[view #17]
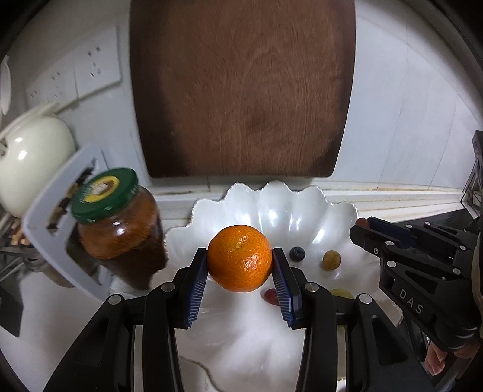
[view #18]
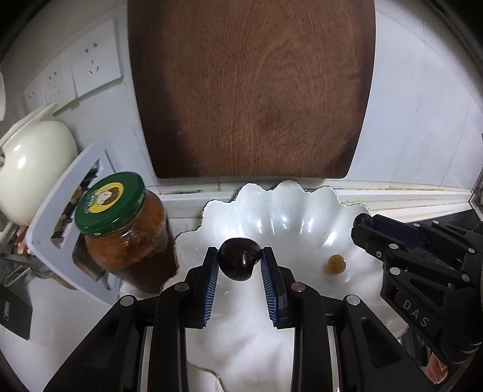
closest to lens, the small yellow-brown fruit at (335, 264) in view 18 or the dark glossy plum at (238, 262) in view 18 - The dark glossy plum
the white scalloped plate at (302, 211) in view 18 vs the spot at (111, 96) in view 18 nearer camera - The spot at (111, 96) in view 18
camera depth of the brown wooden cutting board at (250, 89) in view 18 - 16.2cm
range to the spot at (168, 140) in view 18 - 20.0cm
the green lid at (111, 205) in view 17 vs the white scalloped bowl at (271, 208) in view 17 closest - The green lid
